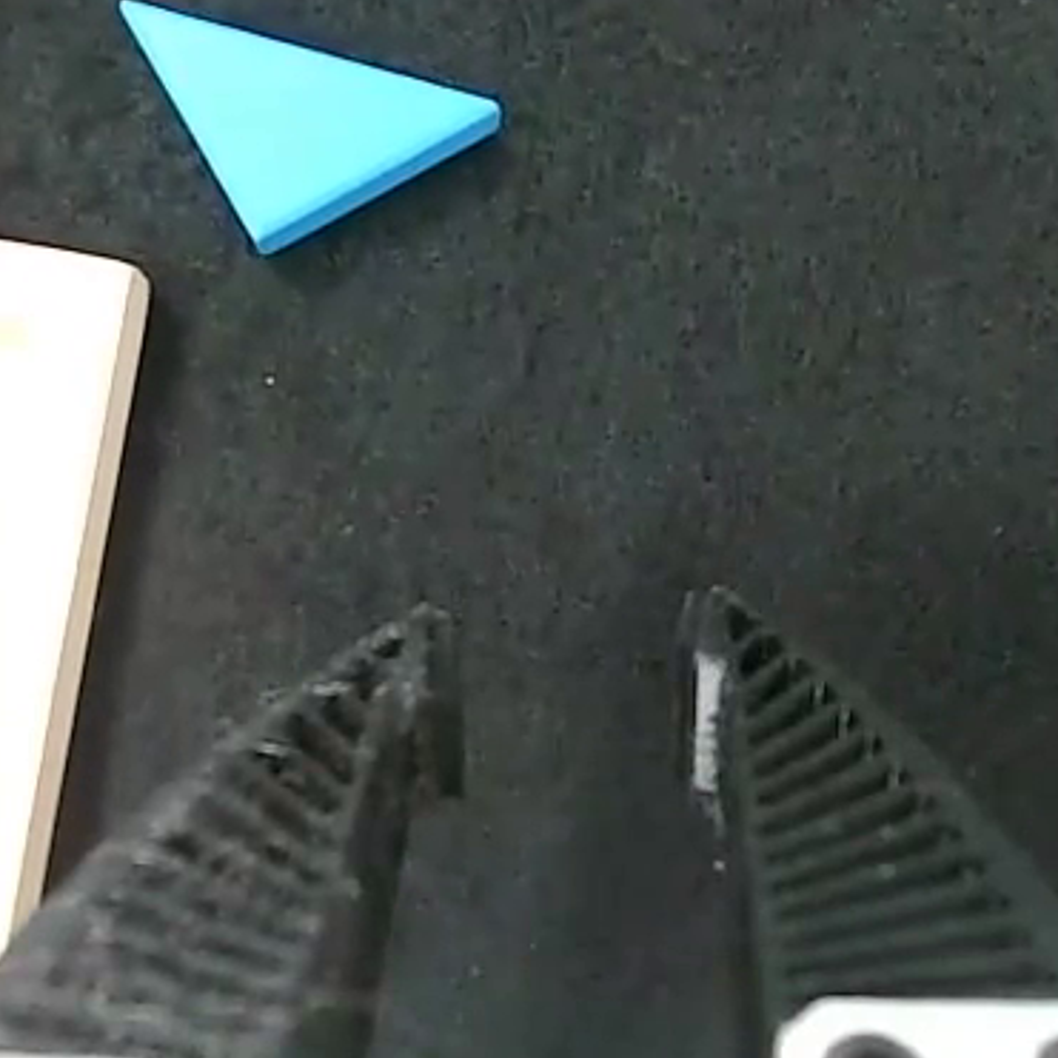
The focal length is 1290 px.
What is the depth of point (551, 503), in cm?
16.2
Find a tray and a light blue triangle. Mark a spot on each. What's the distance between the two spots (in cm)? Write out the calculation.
Tray: pixel (95, 531), depth ≈ 15.6 cm
Light blue triangle: pixel (306, 126), depth ≈ 15.7 cm
Offset in the image plane ≈ 5.5 cm
Depth offset = 15.7 − 15.6 = 0.1 cm
Straight-line distance = √(offset in the image plane² + depth offset²) = √(5.5² + 0.1²) = 5.5 cm
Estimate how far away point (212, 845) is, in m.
0.098
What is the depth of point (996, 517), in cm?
16.5
